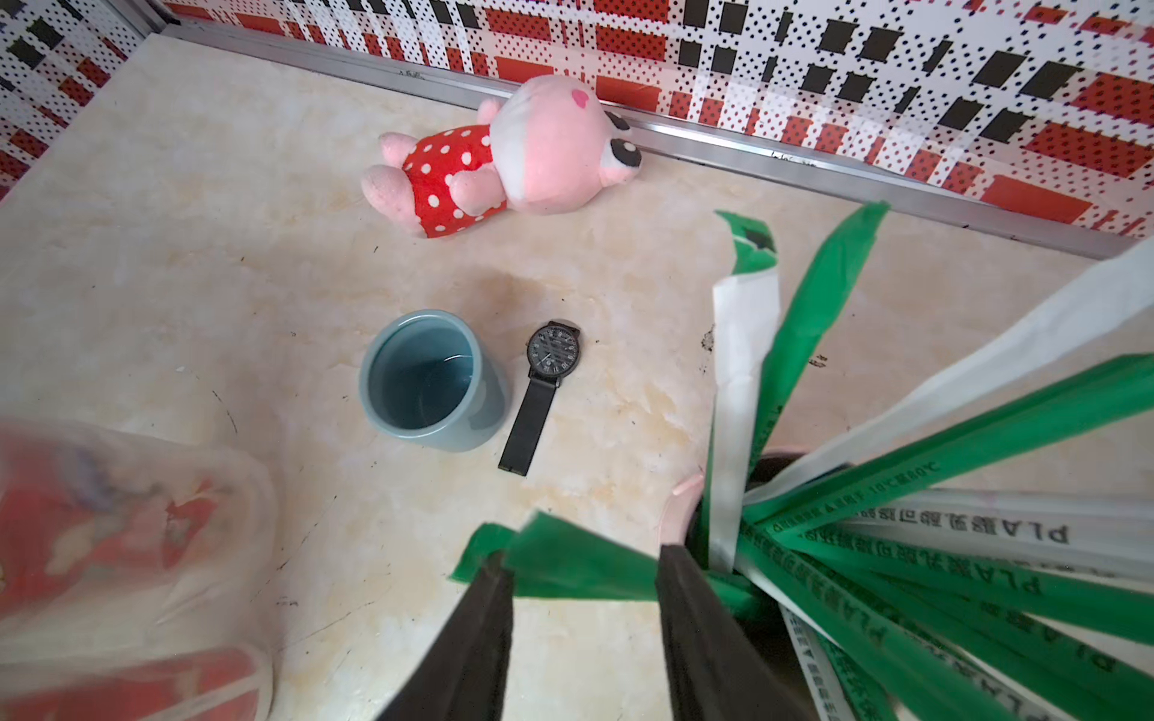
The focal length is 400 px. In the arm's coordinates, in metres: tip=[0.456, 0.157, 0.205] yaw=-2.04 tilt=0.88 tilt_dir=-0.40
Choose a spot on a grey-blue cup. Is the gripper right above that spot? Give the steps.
Grey-blue cup: at (410, 392)
Spot straight below the gripper: (605, 560)
Gap right in the picture ≈ -0.136 m
Gap up in the picture ≈ 0.100 m
Picture right, in the arm's axes = (cos(yaw), sin(yaw)) = (cos(-2.04), sin(-2.04)) = (-0.452, -0.892)
Picture up, in the arm's axes = (-sin(yaw), cos(yaw)) = (0.892, -0.452)
Move = gap right × picture right + gap up × picture up = -0.136 × (-0.452, -0.892) + 0.100 × (0.892, -0.452) = (0.151, 0.076) m
Target = tip + move = (0.456, 0.157) + (0.151, 0.076) = (0.607, 0.233) m
Length of the move = √(0.151² + 0.076²) = 0.169 m
Lined up (within 0.02 m)? 0.169 ≥ 0.02, so no
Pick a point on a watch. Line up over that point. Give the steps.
Watch: at (550, 349)
Spot straight below the gripper: (605, 560)
Gap right in the picture ≈ -0.039 m
Gap up in the picture ≈ 0.137 m
Picture right, in the arm's axes = (cos(yaw), sin(yaw)) = (cos(-2.04), sin(-2.04)) = (-0.452, -0.892)
Picture up, in the arm's axes = (-sin(yaw), cos(yaw)) = (0.892, -0.452)
Move = gap right × picture right + gap up × picture up = -0.039 × (-0.452, -0.892) + 0.137 × (0.892, -0.452) = (0.140, -0.027) m
Target = tip + move = (0.456, 0.157) + (0.140, -0.027) = (0.596, 0.130) m
Length of the move = √(0.140² + (-0.027)²) = 0.143 m
Lined up already (within 0.02 m)? 0.143 ≥ 0.02, so no
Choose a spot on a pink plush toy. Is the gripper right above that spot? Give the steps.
Pink plush toy: at (543, 151)
Spot straight below the gripper: (605, 560)
Gap right in the picture ≈ -0.038 m
Gap up in the picture ≈ 0.243 m
Picture right, in the arm's axes = (cos(yaw), sin(yaw)) = (cos(-2.04), sin(-2.04)) = (-0.452, -0.892)
Picture up, in the arm's axes = (-sin(yaw), cos(yaw)) = (0.892, -0.452)
Move = gap right × picture right + gap up × picture up = -0.038 × (-0.452, -0.892) + 0.243 × (0.892, -0.452) = (0.234, -0.076) m
Target = tip + move = (0.456, 0.157) + (0.234, -0.076) = (0.690, 0.081) m
Length of the move = √(0.234² + (-0.076)²) = 0.246 m
Lined up (within 0.02 m)? 0.246 ≥ 0.02, so no
